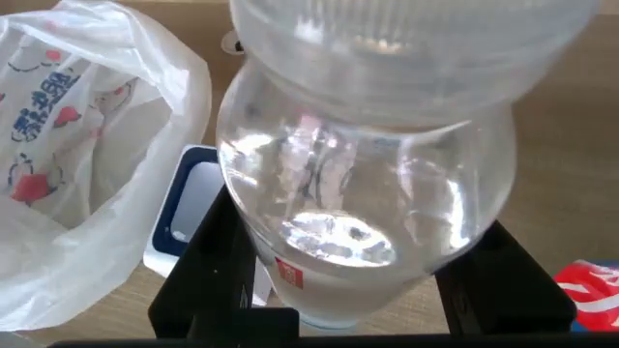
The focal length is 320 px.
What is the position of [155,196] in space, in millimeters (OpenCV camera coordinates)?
(-132, 23, 275)

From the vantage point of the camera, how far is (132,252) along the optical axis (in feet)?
0.91

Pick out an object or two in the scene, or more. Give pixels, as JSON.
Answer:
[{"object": "bottle", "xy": [368, 193]}]

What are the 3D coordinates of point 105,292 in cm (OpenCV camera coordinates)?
(-18.0, 11.2, 28.1)

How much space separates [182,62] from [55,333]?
0.28 m

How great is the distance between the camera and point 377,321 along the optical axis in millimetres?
259

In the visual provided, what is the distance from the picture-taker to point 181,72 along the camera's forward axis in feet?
0.97

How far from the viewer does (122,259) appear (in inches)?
10.72

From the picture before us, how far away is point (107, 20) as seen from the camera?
326mm

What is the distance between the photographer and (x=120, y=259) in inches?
10.64

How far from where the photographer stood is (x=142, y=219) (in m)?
0.27

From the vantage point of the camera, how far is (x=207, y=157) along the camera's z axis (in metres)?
0.27
